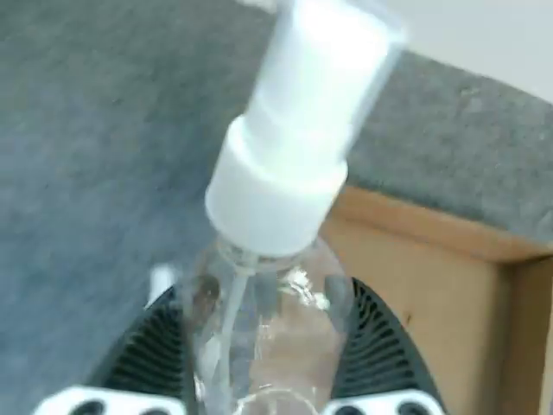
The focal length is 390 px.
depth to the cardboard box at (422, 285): 27 cm
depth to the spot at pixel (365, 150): 31 cm
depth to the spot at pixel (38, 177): 31 cm
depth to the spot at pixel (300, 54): 6 cm
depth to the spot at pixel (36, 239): 29 cm
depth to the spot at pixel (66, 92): 34 cm
